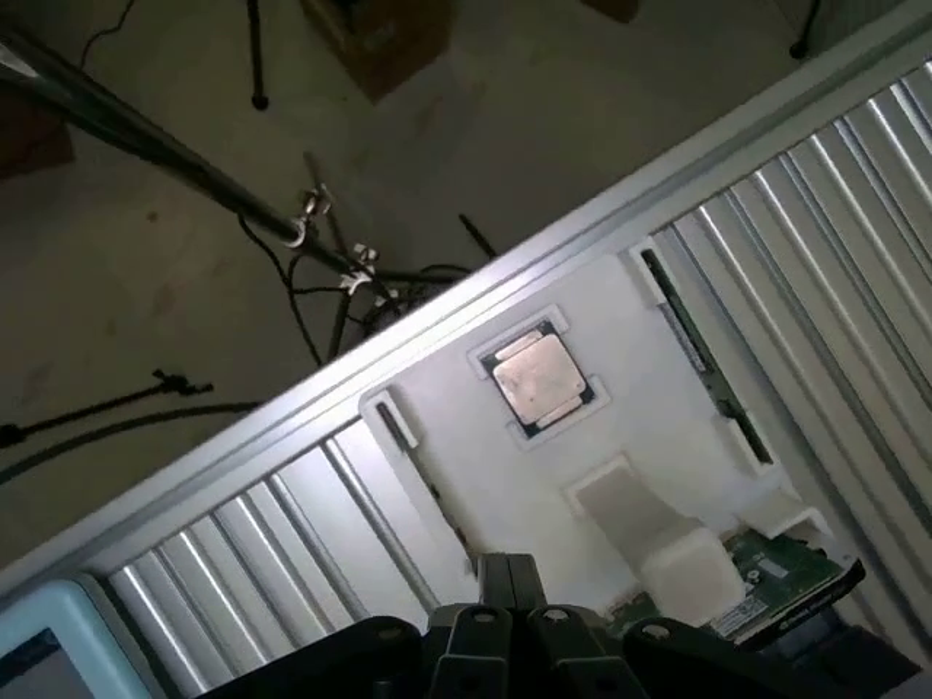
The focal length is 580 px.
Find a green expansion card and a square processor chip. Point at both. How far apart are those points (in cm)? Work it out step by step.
Green expansion card: pixel (781, 571), depth ≈ 27.7 cm
Square processor chip: pixel (542, 385), depth ≈ 31.9 cm
Offset across the image ≈ 14.3 cm
Depth offset = 31.9 - 27.7 = 4.2 cm
Total distance = √(offset across the image² + depth offset²) = √(14.3² + 4.2²) = 14.9 cm
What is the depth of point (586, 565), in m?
0.332
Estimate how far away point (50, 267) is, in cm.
120.7
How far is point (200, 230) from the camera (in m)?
1.200
